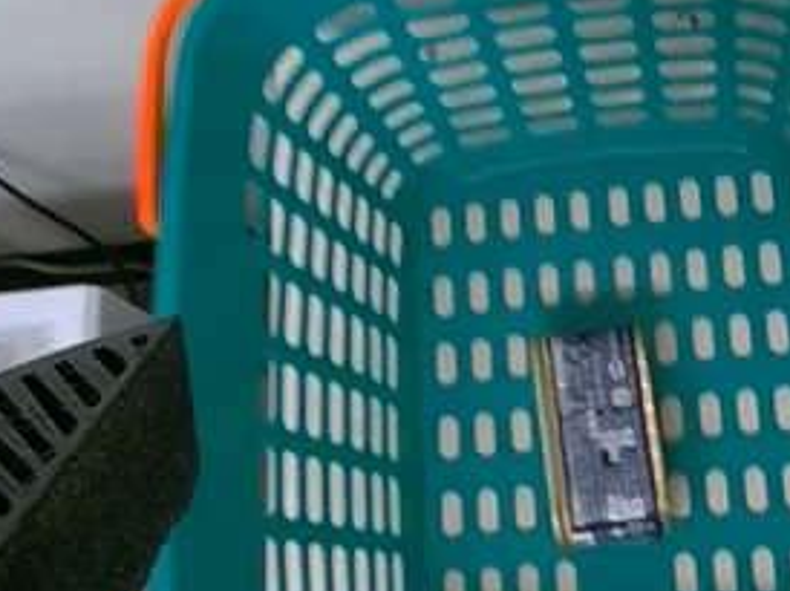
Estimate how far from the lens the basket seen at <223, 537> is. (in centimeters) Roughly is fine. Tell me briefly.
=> Looks like 38 cm.
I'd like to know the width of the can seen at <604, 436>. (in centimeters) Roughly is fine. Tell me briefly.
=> Around 5 cm, I'd say.
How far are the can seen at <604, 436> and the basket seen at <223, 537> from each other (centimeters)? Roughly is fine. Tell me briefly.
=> I'd say 17 cm.
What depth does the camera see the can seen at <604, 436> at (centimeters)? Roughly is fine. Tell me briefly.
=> Depth: 49 cm.
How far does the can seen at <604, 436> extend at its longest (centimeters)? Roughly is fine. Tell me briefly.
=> Maybe 9 cm.
